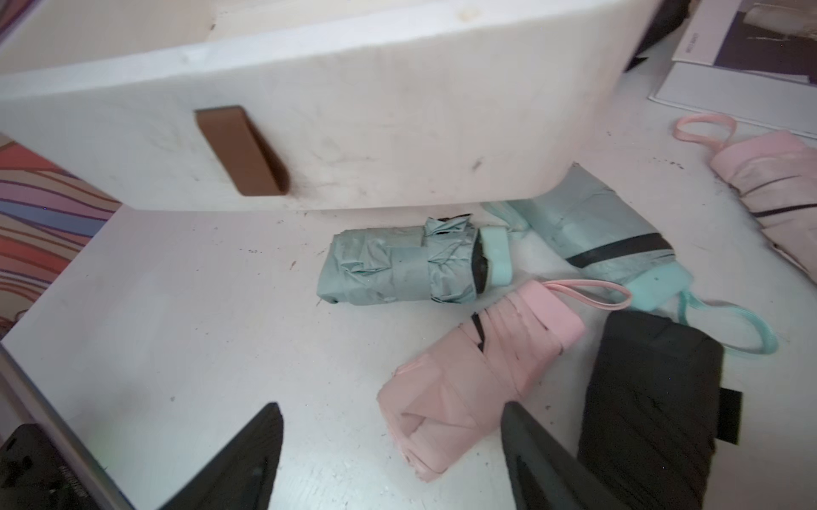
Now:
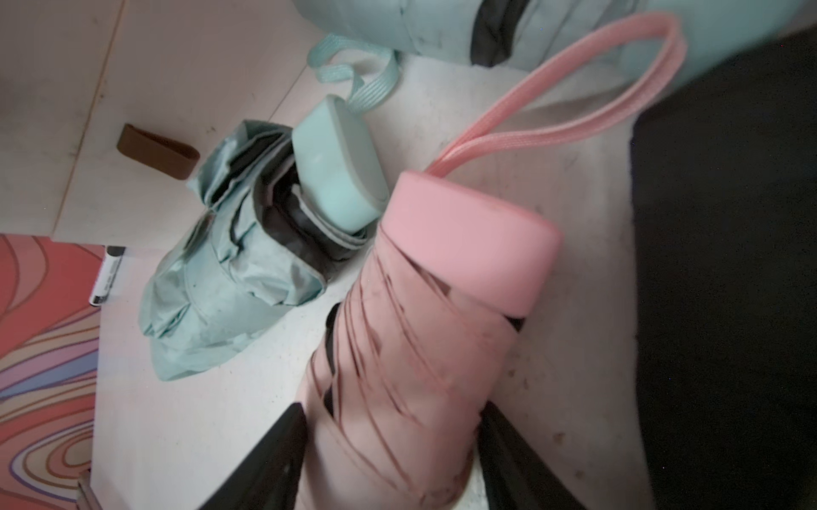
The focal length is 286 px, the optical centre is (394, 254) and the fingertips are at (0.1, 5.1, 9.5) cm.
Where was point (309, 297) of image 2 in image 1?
[455, 301]
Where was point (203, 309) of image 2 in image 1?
[397, 274]
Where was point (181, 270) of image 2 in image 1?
[389, 248]
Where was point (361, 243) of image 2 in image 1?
[491, 292]
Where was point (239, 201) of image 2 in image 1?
[457, 244]
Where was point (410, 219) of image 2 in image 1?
[538, 299]
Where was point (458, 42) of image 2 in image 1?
[568, 252]
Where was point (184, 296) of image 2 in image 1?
[389, 262]
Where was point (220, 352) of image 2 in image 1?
[371, 299]
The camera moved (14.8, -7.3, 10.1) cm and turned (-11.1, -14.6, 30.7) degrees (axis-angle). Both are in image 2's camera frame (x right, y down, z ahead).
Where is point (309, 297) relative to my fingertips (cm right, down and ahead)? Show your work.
Match in image 1: (455, 301)
Lens distortion: small
Without the rotation = (455, 301) rotated by (11.1, 14.6, -30.7) degrees = (536, 188)
Disparity in x = 536 - 309 = 227 px
Pixels from centre = 536 - 394 = 142 px
Depth = (focal length × move right - pixels from centre × move ahead) / disparity = (286 × 14.8 - 142 × 10.1) / 227 = (4232.8 - 1434.2) / 227 = 2798.6 / 227 = 12.3 cm
Right of the camera ≈ -3.7 cm
Down from the camera ≈ 1.7 cm
From the fingertips = (right, down, depth) - fingertips = (-3.7, 1.7, 12.3) - (0.1, 5.1, 9.5) = (-3.8, -3.4, 2.8) cm
Between the fingers? no
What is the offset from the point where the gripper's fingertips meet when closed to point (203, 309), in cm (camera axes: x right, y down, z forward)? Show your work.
Match in image 1: (397, 274)
Lens distortion: small
Without the rotation = (397, 274) rotated by (11.1, 14.6, -30.7) degrees = (464, 196)
Disparity in x = 464 - 203 = 261 px
Pixels from centre = 464 - 394 = 70 px
Depth = (focal length × move right - pixels from centre × move ahead) / disparity = (286 × 14.8 - 70 × 10.1) / 261 = (4232.8 - 707) / 261 = 3525.8 / 261 = 13.5 cm
Right of the camera ≈ -9.0 cm
Down from the camera ≈ 2.4 cm
From the fingertips = (right, down, depth) - fingertips = (-9.0, 2.4, 13.5) - (0.1, 5.1, 9.5) = (-9.1, -2.7, 4.0) cm
Between the fingers? no
